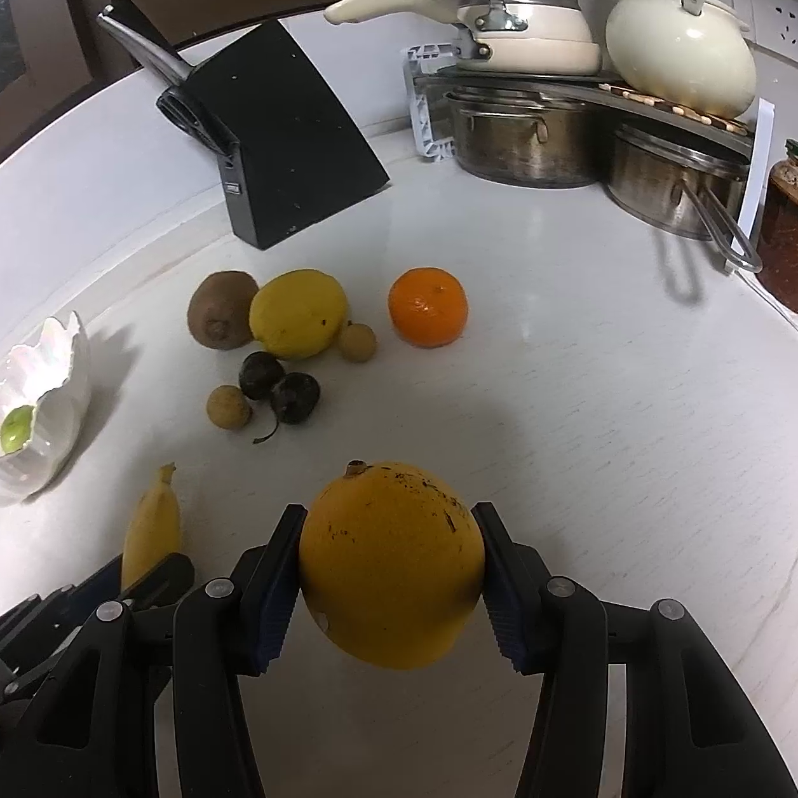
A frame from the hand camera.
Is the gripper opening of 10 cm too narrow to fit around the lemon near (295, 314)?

no

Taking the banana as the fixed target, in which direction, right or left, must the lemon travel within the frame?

left

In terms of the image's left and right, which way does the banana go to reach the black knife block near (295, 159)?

right

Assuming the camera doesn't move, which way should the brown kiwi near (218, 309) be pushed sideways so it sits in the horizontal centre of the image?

right

